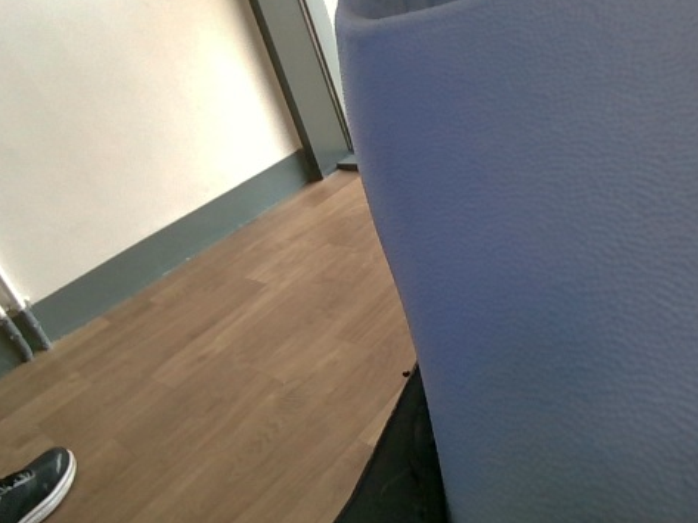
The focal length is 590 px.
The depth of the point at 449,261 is 6.7 cm.
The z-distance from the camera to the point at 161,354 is 144.2 cm.
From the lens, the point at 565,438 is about 6.2 cm away.
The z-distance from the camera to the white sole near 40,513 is 107.2 cm.
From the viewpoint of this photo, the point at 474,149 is 6.4 cm away.
